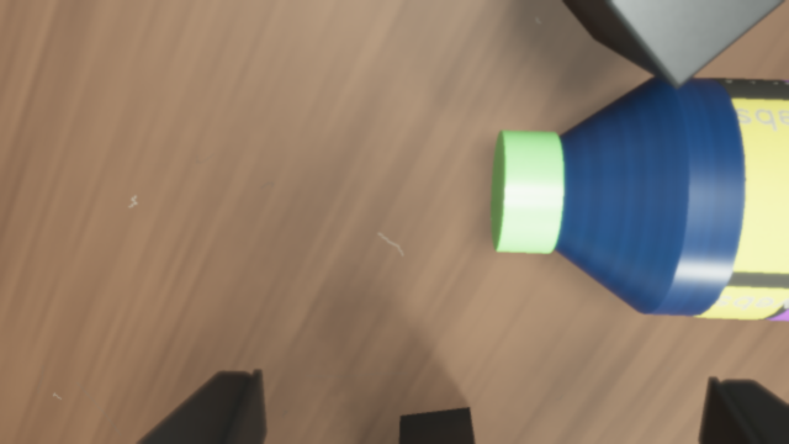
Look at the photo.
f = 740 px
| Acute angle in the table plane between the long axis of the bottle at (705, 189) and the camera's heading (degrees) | 87 degrees |
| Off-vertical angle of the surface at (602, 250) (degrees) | 49 degrees |
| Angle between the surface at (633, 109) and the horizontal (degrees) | 79 degrees |
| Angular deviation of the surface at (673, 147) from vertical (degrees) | 38 degrees |
